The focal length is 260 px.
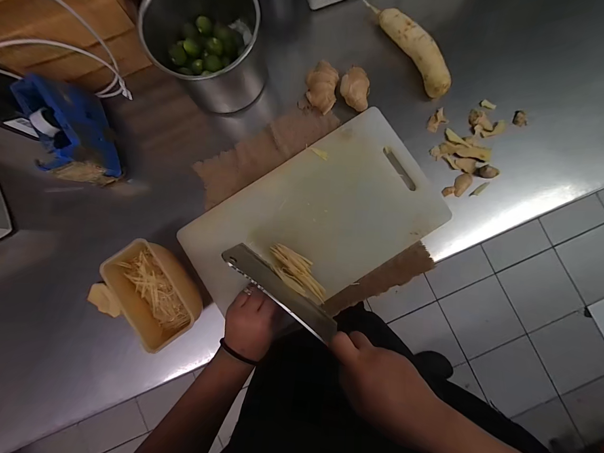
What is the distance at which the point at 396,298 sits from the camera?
1.244 metres

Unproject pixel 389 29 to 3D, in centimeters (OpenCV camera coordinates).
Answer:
(13.7, -31.0, 40.2)

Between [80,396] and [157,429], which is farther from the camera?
[80,396]

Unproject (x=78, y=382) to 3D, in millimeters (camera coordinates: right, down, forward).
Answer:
(-689, 479, 788)

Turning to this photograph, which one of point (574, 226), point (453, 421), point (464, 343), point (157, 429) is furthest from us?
point (574, 226)

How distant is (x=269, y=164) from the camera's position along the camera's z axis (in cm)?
40.7

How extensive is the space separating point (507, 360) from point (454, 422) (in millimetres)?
1527

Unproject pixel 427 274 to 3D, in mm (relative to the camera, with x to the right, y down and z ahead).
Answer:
(592, 227, 1201)

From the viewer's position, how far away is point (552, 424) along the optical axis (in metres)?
1.158

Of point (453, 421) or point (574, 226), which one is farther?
point (574, 226)

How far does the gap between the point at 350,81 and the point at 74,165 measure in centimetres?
40.5

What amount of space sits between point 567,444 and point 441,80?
1.633m

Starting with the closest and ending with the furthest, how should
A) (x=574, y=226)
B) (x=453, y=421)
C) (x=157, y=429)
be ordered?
(x=453, y=421)
(x=157, y=429)
(x=574, y=226)

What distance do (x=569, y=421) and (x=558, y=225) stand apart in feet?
3.205

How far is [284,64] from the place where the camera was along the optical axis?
1.823 ft

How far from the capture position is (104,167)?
381 mm

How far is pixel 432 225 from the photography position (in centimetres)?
37.5

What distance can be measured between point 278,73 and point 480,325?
1302 millimetres

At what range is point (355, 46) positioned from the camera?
473mm

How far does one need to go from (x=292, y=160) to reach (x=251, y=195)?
0.082 meters

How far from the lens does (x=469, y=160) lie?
0.393 m

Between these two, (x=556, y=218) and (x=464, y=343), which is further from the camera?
(x=556, y=218)

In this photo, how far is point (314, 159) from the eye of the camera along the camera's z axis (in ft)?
1.287
